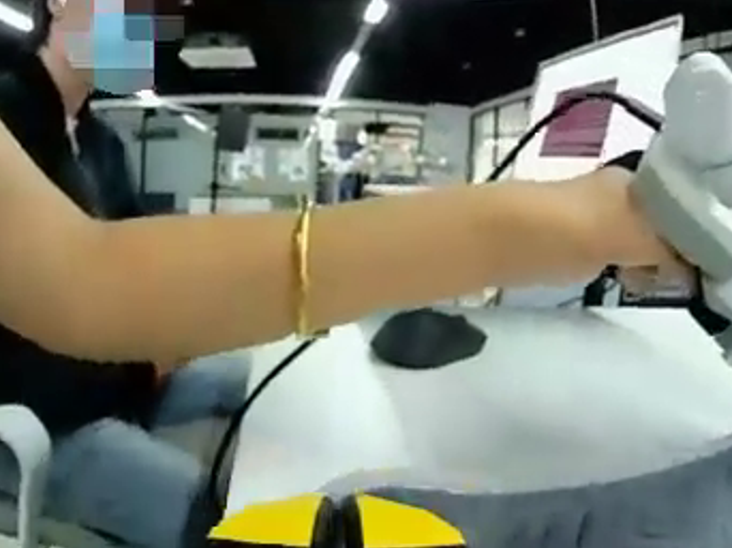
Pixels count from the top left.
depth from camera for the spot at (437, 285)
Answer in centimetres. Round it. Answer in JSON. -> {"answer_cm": 20}
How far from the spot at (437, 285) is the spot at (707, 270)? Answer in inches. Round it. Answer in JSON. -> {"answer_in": 5}
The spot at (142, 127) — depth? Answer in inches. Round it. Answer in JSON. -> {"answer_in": 163}
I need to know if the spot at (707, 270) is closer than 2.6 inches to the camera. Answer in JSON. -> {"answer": false}
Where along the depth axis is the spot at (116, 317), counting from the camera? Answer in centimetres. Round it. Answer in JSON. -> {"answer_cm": 19}
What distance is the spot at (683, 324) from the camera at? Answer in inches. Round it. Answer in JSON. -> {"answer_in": 22}
